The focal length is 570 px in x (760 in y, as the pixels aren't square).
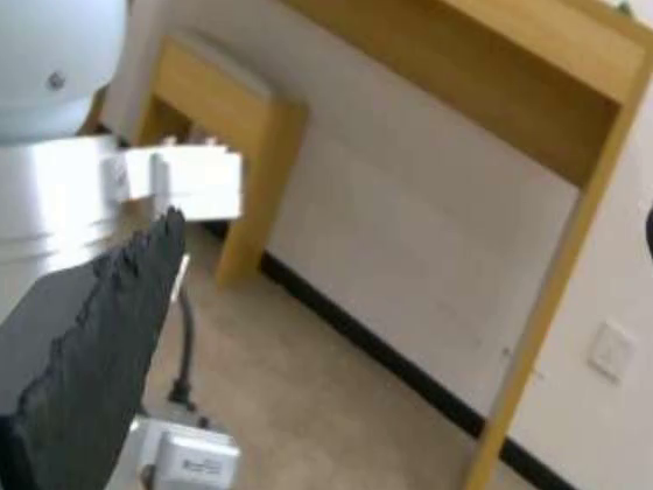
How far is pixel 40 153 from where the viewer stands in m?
0.263

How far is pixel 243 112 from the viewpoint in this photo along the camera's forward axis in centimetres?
134.2

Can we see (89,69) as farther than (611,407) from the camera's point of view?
No

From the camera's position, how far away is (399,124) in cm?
141.4

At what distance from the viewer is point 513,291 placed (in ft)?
4.418

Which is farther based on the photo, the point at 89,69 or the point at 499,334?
the point at 499,334

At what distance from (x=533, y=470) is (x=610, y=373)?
0.820 feet

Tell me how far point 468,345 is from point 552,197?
1.107 ft

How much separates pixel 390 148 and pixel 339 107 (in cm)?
15.7

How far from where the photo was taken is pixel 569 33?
2.791ft

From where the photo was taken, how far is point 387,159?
1.434 m

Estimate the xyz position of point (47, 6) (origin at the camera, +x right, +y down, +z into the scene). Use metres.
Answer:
(-0.114, -0.074, 0.242)

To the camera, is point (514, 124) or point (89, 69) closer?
point (89, 69)

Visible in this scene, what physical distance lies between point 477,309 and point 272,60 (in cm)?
72.8

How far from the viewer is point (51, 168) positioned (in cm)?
26.6

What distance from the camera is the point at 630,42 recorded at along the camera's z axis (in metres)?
0.818

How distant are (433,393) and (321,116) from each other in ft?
1.988

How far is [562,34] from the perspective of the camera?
855mm

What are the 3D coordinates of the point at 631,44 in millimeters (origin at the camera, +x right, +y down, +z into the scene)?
(456, -225, 817)

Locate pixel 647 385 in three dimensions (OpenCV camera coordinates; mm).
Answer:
(731, 240, 1252)

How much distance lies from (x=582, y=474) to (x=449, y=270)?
47.7cm
